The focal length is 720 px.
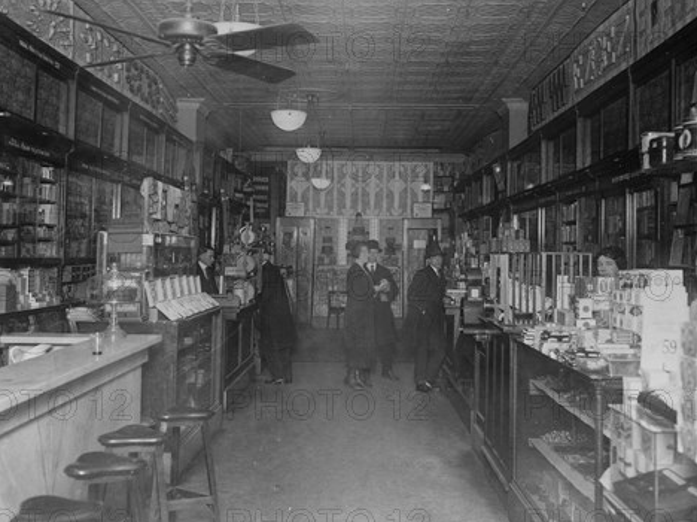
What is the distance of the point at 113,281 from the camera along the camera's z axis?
4.99 meters

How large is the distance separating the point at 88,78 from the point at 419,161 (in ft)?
30.3

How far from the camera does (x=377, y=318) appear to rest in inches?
341

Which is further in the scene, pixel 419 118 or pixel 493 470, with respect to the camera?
pixel 419 118

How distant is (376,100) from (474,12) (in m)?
3.83

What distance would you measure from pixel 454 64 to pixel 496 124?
12.4 ft

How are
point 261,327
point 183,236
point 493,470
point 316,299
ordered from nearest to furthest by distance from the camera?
point 493,470
point 183,236
point 261,327
point 316,299

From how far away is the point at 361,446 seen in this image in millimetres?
5832

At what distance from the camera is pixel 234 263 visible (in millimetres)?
9040

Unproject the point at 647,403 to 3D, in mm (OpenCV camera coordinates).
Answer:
(1076, 513, 2577)

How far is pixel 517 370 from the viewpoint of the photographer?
436 cm

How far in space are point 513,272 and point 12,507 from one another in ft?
13.7

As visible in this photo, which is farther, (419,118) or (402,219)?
(402,219)

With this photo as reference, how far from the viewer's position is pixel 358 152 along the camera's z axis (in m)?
15.0

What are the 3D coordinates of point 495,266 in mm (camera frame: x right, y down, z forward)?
(1457, 51, 7115)

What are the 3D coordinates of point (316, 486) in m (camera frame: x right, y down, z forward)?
(-0.21, 1.51, 4.86)

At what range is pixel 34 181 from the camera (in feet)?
20.6

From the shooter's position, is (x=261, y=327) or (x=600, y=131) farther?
(x=261, y=327)

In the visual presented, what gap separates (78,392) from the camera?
12.1 ft

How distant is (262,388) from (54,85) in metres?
3.81

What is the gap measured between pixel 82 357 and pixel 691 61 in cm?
426

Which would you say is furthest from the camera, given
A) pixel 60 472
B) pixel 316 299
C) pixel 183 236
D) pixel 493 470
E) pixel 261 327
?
pixel 316 299

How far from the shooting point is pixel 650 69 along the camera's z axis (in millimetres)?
5407
